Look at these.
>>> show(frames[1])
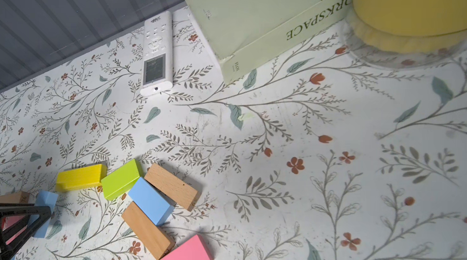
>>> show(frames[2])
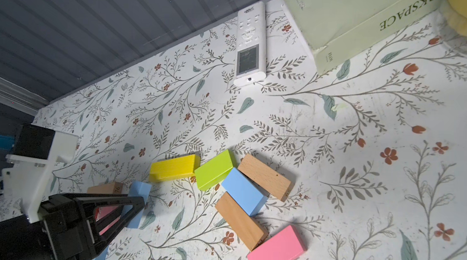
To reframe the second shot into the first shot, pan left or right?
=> right
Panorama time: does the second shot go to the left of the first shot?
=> yes
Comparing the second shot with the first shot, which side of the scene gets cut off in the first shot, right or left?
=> left
